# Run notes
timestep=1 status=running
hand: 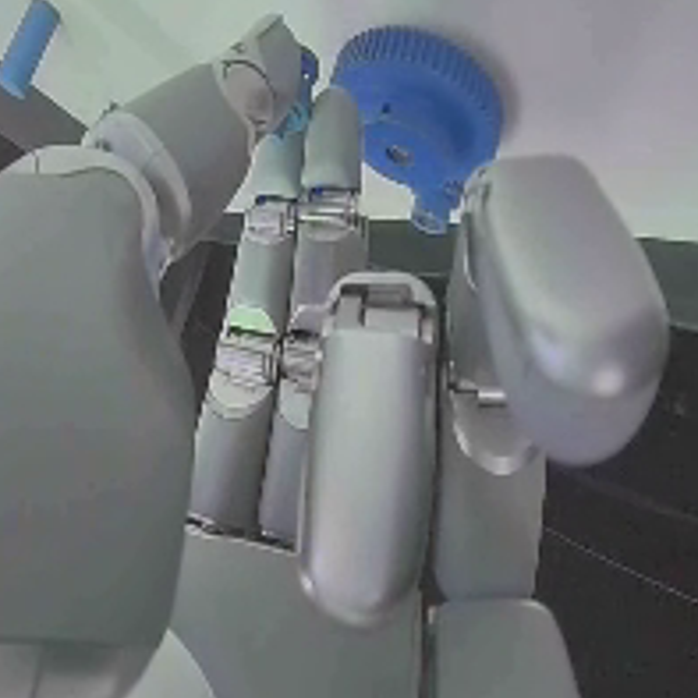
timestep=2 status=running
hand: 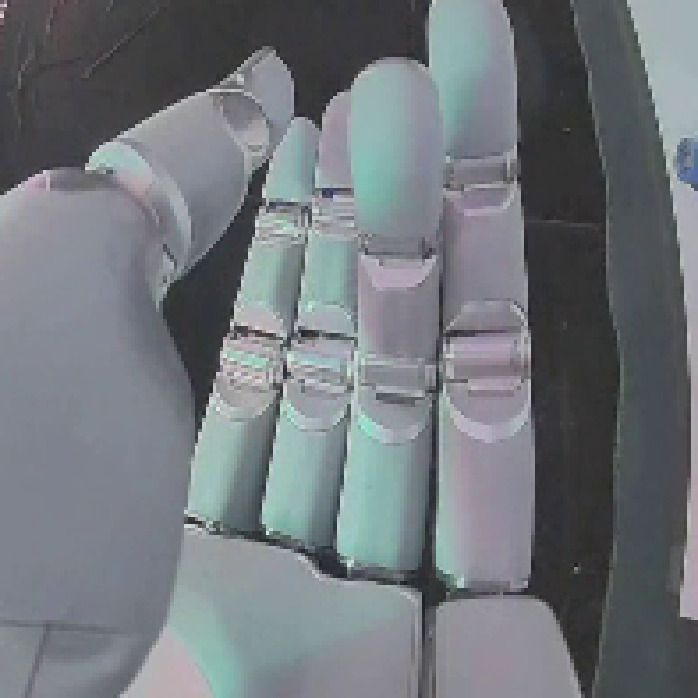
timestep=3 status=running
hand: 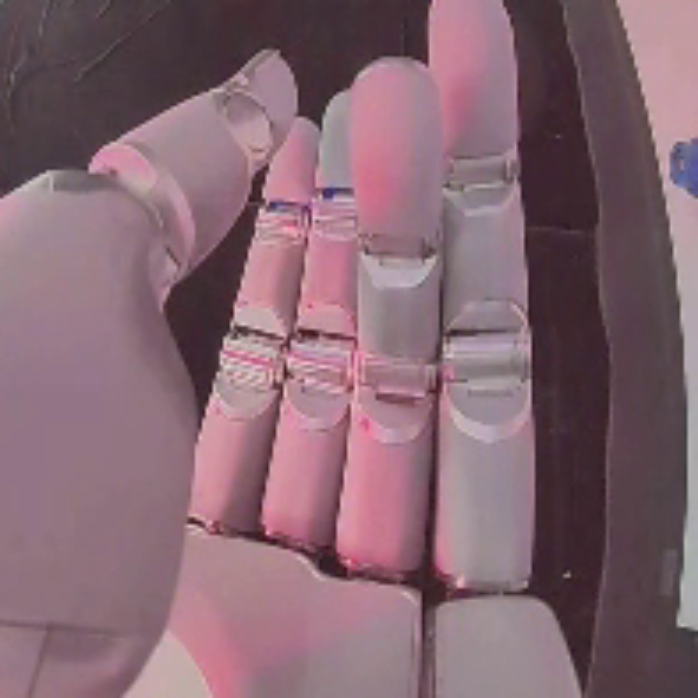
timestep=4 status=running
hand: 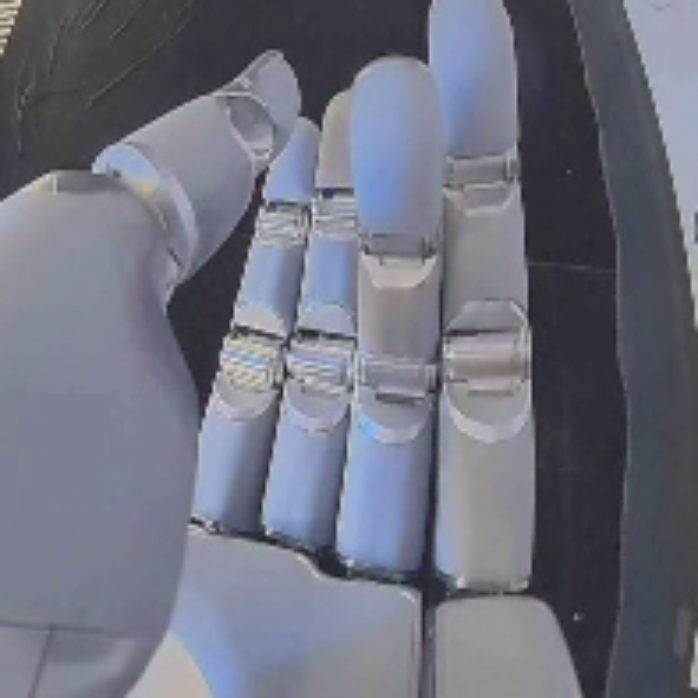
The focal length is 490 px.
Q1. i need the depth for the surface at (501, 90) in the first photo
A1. The camera is 13.8 centimeters from the surface at (501, 90) in the first photo.

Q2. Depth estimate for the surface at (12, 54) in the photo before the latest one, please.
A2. I'd say 89.1 centimeters.

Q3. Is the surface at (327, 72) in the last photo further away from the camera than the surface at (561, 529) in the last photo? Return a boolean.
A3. True

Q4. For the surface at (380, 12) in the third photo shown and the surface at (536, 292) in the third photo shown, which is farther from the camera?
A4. The surface at (380, 12) in the third photo shown, I'd say.

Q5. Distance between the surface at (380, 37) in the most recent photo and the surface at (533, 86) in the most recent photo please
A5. Roughly 29.5 centimeters in a straight line.

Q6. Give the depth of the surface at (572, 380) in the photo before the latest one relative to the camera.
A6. It's about 68.7 centimeters away.

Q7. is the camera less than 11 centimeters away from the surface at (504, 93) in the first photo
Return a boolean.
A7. False

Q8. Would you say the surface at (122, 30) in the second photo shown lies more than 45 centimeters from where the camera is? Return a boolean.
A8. True

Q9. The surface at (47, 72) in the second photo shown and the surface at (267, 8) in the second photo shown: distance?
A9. Somewhere around 54.1 centimeters.

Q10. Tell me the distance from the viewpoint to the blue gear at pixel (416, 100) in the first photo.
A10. The depth is 13.3 centimeters.

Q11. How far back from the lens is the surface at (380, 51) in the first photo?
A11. The depth is 12.6 centimeters.

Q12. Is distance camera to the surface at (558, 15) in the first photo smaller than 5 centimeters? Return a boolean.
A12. False

